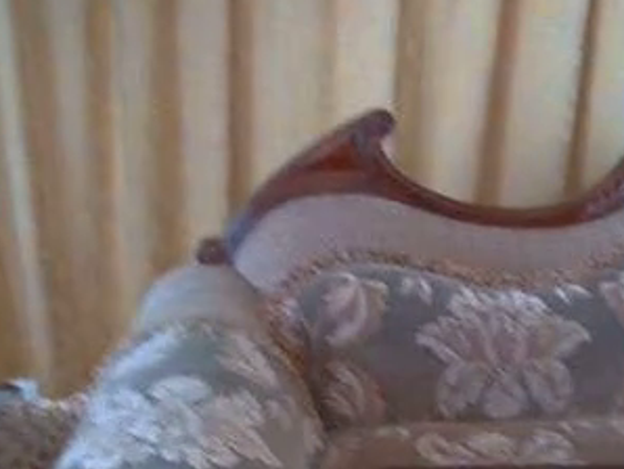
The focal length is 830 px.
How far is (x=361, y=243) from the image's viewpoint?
1501 mm

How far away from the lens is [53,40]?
2078 millimetres

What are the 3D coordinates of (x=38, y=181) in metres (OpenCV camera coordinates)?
(-0.659, -0.124, 2.125)

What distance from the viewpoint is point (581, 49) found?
2.08 meters

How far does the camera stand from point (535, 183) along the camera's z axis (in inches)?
85.38

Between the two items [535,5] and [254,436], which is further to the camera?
[535,5]

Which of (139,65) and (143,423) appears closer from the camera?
(143,423)

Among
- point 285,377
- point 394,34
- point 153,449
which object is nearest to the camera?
point 153,449

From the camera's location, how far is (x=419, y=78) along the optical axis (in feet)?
7.00

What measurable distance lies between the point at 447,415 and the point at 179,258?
103.1 cm

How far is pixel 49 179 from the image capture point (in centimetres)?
213.9

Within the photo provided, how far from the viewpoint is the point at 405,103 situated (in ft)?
6.97

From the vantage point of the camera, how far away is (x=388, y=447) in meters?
1.31

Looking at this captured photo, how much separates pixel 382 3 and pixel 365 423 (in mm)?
1091

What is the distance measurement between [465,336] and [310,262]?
0.30 meters

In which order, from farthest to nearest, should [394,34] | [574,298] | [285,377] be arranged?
[394,34] > [574,298] > [285,377]

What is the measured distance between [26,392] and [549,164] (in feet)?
5.03

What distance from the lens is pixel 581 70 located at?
2097mm

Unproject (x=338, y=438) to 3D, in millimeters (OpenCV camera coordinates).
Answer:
(43, 340, 1354)

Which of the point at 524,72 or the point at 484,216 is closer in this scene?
the point at 484,216

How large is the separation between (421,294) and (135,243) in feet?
3.40

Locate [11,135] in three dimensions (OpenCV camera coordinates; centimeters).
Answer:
(-70.5, -22.9, 208.5)

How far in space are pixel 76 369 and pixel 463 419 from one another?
1.26 m
